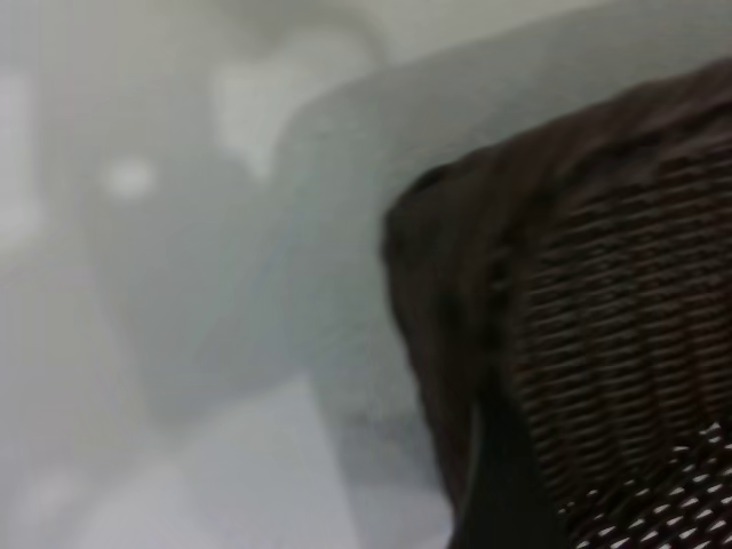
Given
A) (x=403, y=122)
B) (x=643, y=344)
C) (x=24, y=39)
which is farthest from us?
(x=643, y=344)

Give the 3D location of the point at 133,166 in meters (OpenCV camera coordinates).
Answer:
(-0.067, -0.033, 0.197)

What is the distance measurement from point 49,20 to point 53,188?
4.3 cm

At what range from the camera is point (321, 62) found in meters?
0.21

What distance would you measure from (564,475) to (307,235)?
0.442 ft

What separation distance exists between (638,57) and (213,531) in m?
0.21

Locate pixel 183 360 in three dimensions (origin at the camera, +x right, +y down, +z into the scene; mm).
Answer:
(-57, 24, 212)

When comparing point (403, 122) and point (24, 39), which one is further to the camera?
point (403, 122)

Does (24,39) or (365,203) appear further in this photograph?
(365,203)

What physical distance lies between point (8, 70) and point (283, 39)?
0.07 m

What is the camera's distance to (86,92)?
18.9 centimetres

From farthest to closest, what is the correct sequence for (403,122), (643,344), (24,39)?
(643,344) > (403,122) > (24,39)

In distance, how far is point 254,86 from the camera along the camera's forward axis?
20.4 cm

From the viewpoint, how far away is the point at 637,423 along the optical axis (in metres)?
0.11

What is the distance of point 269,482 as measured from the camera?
23.0 centimetres

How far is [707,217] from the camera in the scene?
0.25m

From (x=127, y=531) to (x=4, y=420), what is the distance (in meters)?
0.05

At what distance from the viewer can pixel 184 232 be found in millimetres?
205

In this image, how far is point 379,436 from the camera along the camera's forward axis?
0.791 feet

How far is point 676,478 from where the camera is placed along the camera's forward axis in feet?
0.31

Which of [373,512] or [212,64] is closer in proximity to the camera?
[212,64]

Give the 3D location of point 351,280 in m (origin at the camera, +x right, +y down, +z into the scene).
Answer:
(-0.007, -0.001, 0.226)

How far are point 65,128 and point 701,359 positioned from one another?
0.770 ft
